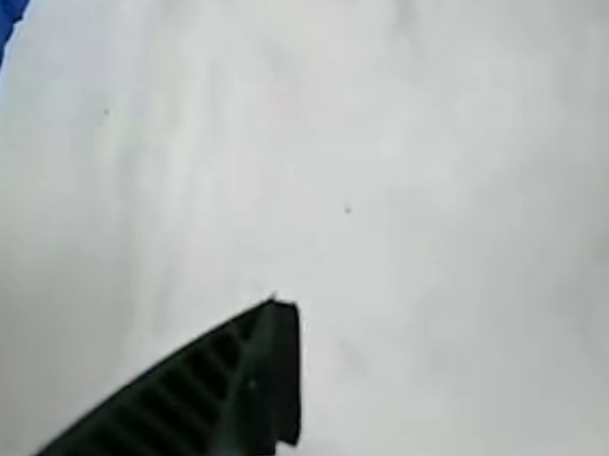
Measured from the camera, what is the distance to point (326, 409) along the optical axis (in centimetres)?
23.0

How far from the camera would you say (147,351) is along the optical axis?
22.5cm

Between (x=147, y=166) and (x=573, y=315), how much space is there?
10.0 centimetres

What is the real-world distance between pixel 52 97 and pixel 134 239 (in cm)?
3.5

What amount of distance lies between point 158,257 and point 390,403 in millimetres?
64

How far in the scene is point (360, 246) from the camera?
21.2cm

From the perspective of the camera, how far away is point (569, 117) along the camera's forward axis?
0.647 ft

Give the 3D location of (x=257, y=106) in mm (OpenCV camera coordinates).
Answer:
(-10, -25, 199)

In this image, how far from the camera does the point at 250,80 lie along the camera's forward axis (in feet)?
0.645

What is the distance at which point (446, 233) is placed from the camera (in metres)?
0.210

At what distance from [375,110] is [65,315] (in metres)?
0.084

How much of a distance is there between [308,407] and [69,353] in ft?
0.185

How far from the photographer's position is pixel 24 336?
225 millimetres

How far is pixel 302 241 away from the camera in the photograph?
0.212 m

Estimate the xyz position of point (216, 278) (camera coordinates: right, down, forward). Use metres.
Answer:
(-0.019, 0.011, 0.216)

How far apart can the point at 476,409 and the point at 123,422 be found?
13.8cm

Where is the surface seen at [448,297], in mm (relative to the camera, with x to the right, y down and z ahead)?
(32, 16, 216)

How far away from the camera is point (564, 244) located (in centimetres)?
20.9
